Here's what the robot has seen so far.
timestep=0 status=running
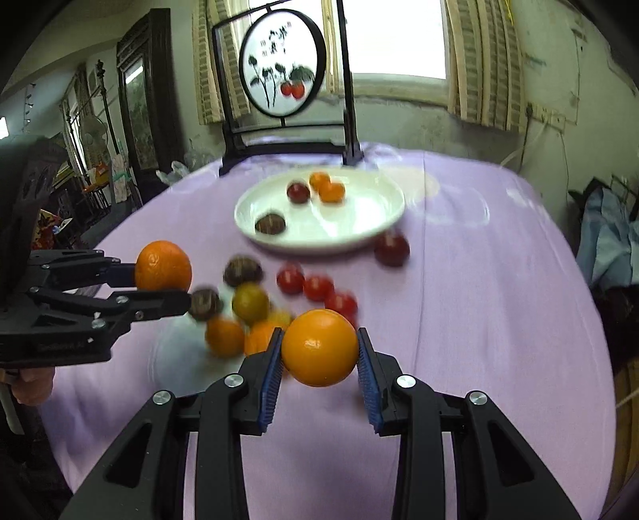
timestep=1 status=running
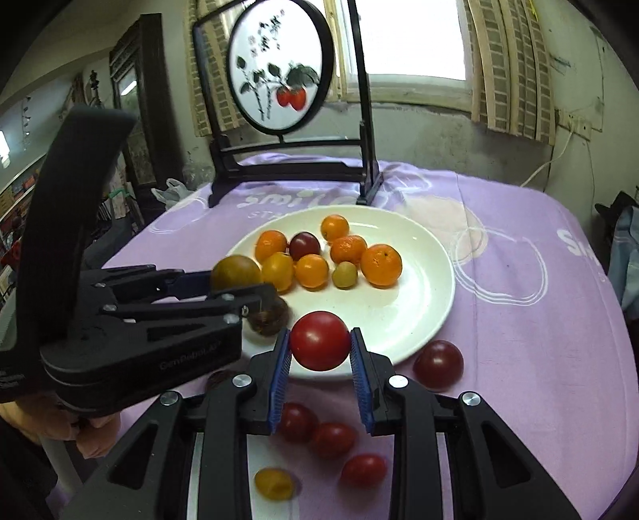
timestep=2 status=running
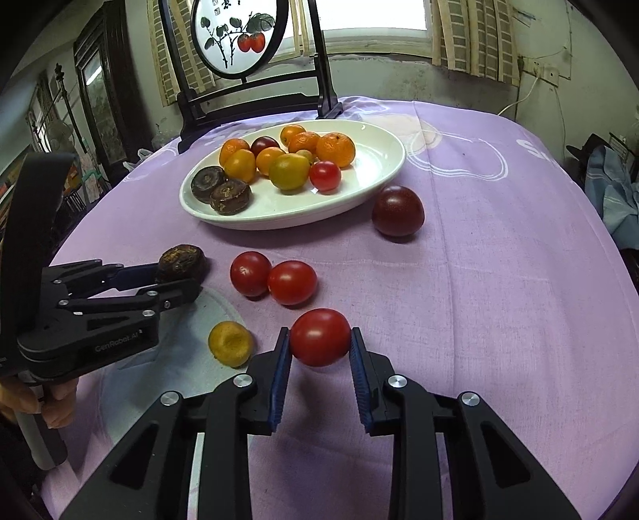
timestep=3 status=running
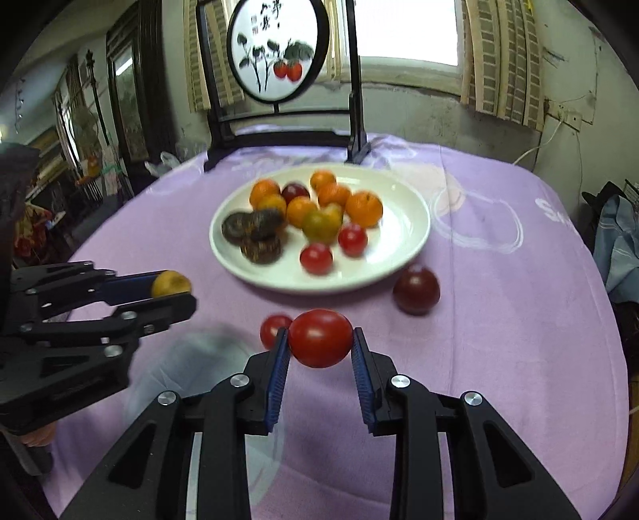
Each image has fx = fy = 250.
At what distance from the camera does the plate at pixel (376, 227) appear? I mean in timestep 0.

27.7 centimeters

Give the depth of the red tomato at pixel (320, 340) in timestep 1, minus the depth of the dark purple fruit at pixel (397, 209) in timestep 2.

-6.4 centimeters

